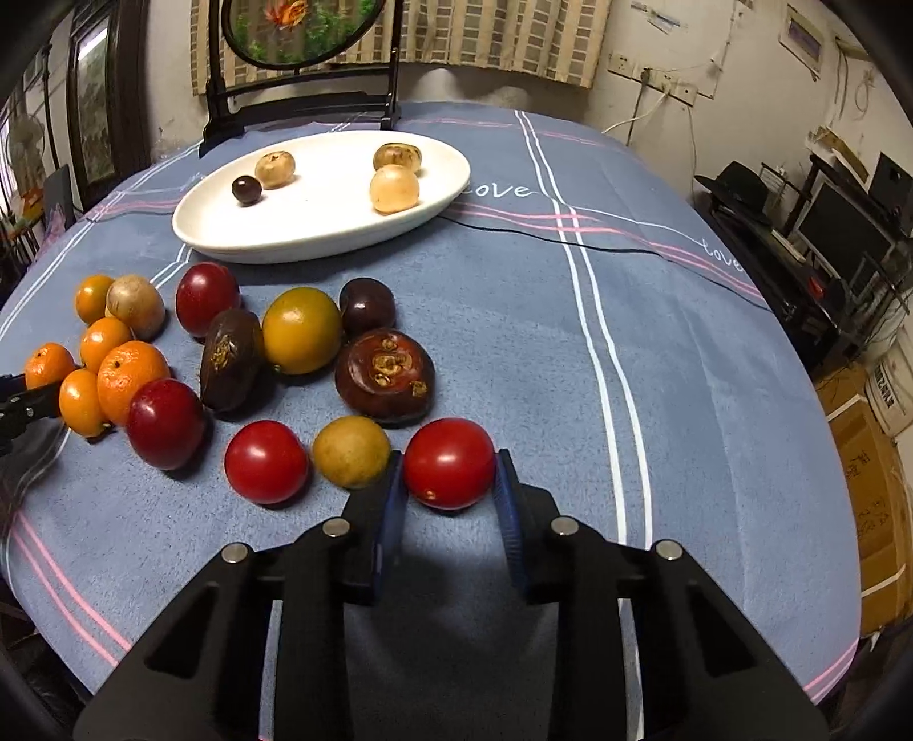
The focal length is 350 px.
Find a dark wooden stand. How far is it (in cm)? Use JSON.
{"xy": [297, 109], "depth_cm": 43.5}
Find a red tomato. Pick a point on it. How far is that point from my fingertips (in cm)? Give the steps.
Where the fingertips would meet: at (454, 469), depth ~ 12.9 cm
Red tomato: at (449, 456), depth ~ 10.6 cm
Forward = object depth - fingertip depth = 10.6 - 12.9 = -2.3 cm
Right of the fingertips ~ -0.2 cm
Down from the fingertips ~ -1.1 cm
Total distance = sqrt(forward**2 + right**2 + down**2) = sqrt((-2.3)**2 + (-0.2)**2 + (-1.1)**2) = 2.6 cm
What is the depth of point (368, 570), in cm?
6.4
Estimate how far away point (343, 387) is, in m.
0.133
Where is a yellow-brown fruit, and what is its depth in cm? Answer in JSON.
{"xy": [351, 459], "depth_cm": 11.2}
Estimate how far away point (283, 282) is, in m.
0.192
